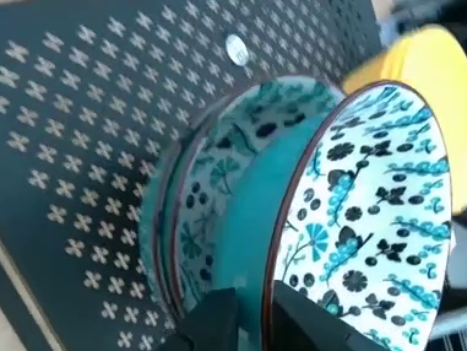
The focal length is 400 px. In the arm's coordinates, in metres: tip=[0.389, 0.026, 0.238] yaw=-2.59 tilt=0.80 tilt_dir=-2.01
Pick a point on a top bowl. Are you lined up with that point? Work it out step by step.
Top bowl: pixel (372, 209)
Where the gripper would land if lowered vertically: (176, 285)
Gap right in the picture: about 0.093 m
Gap up in the picture: about 0.029 m
Picture right, in the arm's axes = (cos(yaw), sin(yaw)) = (cos(-2.59), sin(-2.59)) = (-0.852, -0.524)
Picture up, in the arm's axes = (-sin(yaw), cos(yaw)) = (0.524, -0.852)
Move = gap right * picture right + gap up * picture up = 0.093 * (-0.852, -0.524) + 0.029 * (0.524, -0.852) = (-0.064, -0.073) m
Target = tip + move = (0.389, 0.026) + (-0.064, -0.073) = (0.325, -0.047) m
Length of the move = sqrt((-0.064)^2 + (-0.073)^2) = 0.097 m
Lined up (within 0.02 m)? 0.097 >= 0.02, so no
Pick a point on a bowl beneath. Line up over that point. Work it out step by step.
Bowl beneath: pixel (195, 209)
Where the gripper would land if lowered vertically: (176, 285)
Gap right in the picture: about 0.004 m
Gap up in the picture: about 0.026 m
Picture right, in the arm's axes = (cos(yaw), sin(yaw)) = (cos(-2.59), sin(-2.59)) = (-0.852, -0.524)
Picture up, in the arm's axes = (-sin(yaw), cos(yaw)) = (0.524, -0.852)
Move = gap right * picture right + gap up * picture up = 0.004 * (-0.852, -0.524) + 0.026 * (0.524, -0.852) = (0.010, -0.024) m
Target = tip + move = (0.389, 0.026) + (0.010, -0.024) = (0.399, 0.002) m
Length of the move = sqrt(0.010^2 + (-0.024)^2) = 0.026 m
Already lined up (within 0.02 m)? 0.026 >= 0.02, so no
